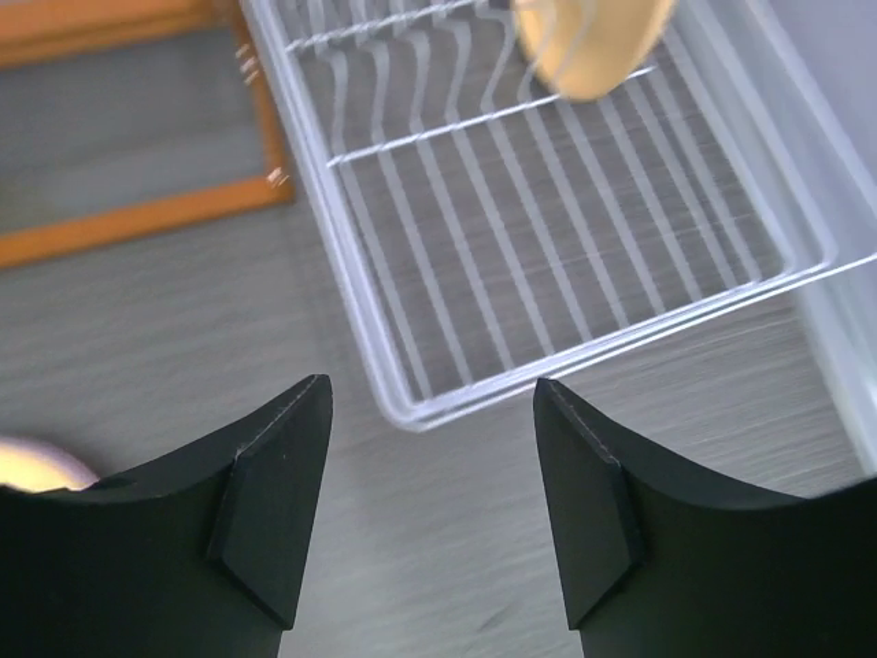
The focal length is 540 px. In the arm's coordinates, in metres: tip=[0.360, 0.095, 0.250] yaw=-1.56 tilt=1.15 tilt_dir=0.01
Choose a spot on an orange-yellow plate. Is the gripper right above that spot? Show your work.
Orange-yellow plate: pixel (599, 47)
Spot straight below the gripper: (434, 446)
Gap right in the image ≈ 0.116 m
Gap up in the image ≈ 0.274 m
Image right, in the arm's axes = (cos(yaw), sin(yaw)) = (cos(-1.56), sin(-1.56)) = (0.011, -1.000)
Image up, in the arm's axes = (-sin(yaw), cos(yaw)) = (1.000, 0.011)
Move = gap right * image right + gap up * image up = 0.116 * (0.011, -1.000) + 0.274 * (1.000, 0.011) = (0.275, -0.113) m
Target = tip + move = (0.360, 0.095) + (0.275, -0.113) = (0.635, -0.018) m
Distance to move = sqrt(0.275^2 + (-0.113)^2) = 0.297 m
Lined up (within 0.02 m)? 0.297 >= 0.02, so no
